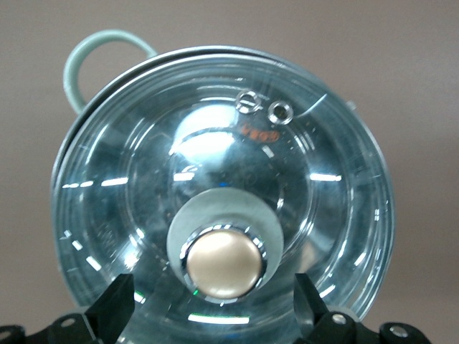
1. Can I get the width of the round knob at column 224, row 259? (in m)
About 0.038 m.
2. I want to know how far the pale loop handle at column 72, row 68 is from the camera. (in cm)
Roughly 19.2 cm.
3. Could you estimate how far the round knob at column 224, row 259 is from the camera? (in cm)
That's 13.9 cm.
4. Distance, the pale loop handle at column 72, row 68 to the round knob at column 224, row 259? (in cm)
Just about 16.7 cm.
